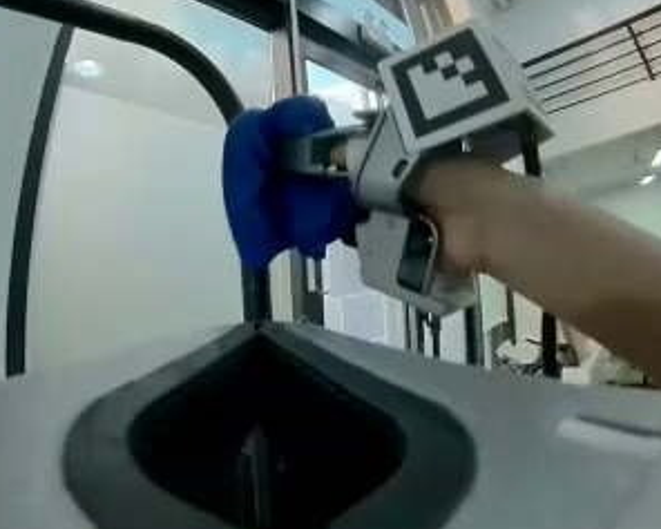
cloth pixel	271,186
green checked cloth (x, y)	Can't see any green checked cloth
